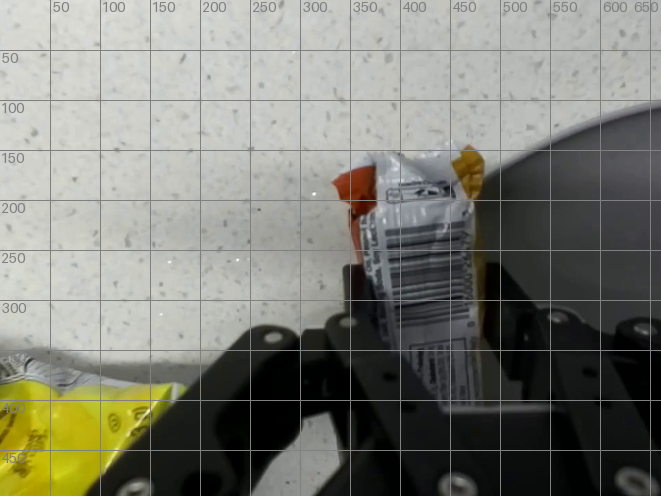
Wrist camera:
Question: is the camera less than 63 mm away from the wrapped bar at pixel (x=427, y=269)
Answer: nope

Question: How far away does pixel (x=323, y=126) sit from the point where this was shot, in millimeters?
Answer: 187 mm

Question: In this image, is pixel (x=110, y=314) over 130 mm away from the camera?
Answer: yep

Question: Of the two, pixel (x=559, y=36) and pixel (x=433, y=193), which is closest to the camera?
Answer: pixel (x=433, y=193)

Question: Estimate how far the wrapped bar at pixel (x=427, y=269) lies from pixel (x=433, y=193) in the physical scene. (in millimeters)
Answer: 23 mm

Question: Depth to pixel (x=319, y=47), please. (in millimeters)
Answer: 178 mm

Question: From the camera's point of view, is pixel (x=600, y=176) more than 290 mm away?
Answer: nope

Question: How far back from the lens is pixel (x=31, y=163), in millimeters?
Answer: 194 mm

